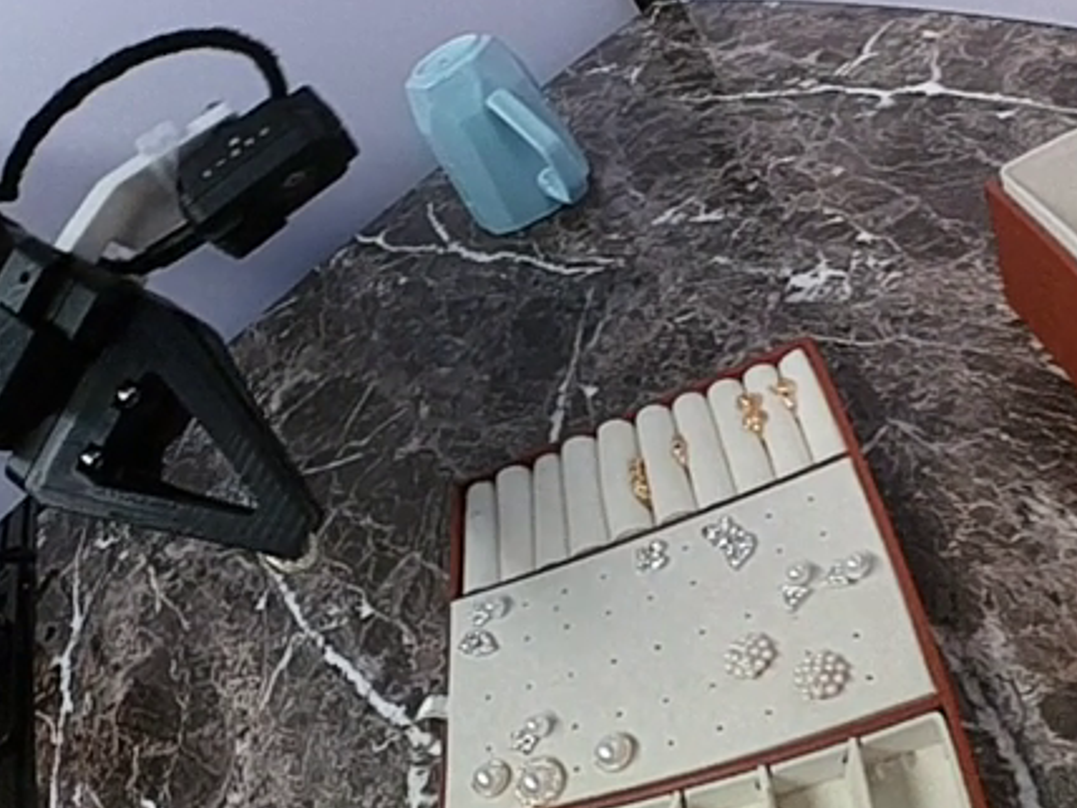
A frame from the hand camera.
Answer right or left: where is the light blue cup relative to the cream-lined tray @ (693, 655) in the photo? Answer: left
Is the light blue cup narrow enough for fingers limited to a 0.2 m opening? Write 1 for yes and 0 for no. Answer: 1
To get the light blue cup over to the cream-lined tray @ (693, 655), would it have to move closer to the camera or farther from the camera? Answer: closer
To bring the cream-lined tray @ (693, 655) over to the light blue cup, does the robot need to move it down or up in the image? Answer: up
